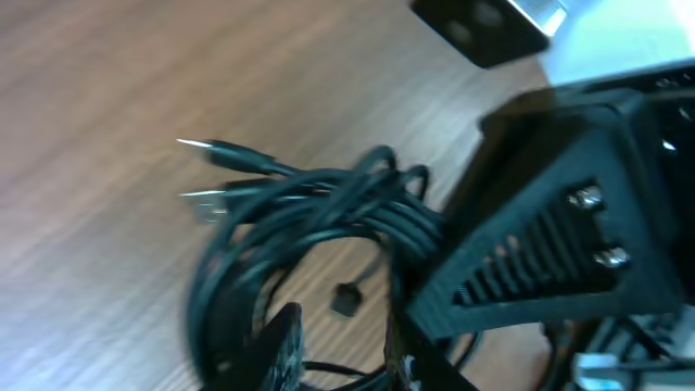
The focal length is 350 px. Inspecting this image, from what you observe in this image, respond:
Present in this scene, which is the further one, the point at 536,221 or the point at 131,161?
the point at 131,161

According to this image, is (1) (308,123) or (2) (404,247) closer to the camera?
(2) (404,247)

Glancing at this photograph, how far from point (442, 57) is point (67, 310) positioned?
0.372 m

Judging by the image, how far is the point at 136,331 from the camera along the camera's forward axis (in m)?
0.246

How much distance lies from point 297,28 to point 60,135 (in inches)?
8.24

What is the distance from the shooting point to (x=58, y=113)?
0.874 feet

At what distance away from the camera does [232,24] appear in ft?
1.013

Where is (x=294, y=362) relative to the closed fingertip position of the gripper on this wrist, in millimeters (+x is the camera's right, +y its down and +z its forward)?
(-12, 6, -11)

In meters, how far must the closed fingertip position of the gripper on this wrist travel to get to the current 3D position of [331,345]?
0.191

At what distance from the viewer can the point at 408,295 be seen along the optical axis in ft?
0.369

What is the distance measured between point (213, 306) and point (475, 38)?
125 millimetres

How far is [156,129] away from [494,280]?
0.271 meters

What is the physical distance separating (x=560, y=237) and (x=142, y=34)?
1.101ft

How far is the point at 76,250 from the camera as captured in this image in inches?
9.82

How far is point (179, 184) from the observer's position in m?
0.272

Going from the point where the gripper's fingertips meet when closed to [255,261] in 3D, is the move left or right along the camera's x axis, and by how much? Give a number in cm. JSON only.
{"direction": "left", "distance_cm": 2.6}

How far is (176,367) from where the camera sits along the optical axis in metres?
0.246

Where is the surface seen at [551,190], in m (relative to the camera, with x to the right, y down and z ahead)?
(0.056, -0.002, 0.096)

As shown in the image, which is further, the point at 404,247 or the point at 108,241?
the point at 108,241

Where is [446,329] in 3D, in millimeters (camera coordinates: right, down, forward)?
(31, 42, 112)

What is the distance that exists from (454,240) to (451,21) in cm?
7.8

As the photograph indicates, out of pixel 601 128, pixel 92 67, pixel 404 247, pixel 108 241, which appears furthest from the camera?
pixel 92 67

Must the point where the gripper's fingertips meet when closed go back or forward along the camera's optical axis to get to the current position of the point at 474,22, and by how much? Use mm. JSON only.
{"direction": "forward", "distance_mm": 24}

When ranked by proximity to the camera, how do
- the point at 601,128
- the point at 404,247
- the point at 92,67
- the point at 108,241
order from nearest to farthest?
the point at 601,128
the point at 404,247
the point at 108,241
the point at 92,67

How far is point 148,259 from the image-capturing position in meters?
0.257

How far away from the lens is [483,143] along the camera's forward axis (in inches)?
5.26

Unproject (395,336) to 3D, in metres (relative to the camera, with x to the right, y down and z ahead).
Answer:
(0.011, 0.031, 0.079)
